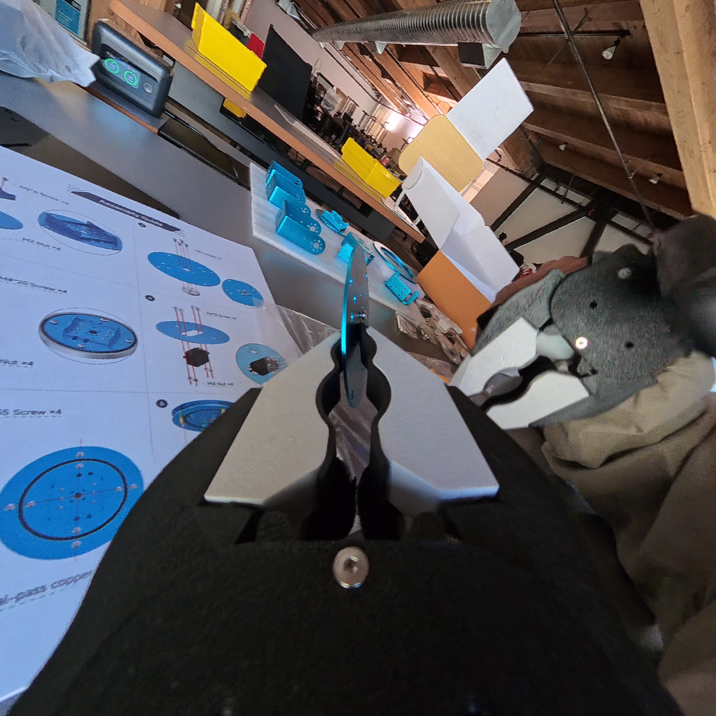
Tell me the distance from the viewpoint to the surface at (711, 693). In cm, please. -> The depth is 20.1 centimeters.
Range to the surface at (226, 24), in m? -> Its depth is about 3.524 meters.
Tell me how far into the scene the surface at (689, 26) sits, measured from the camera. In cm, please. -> Looks like 217.9 centimeters.
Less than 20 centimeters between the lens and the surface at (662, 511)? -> no
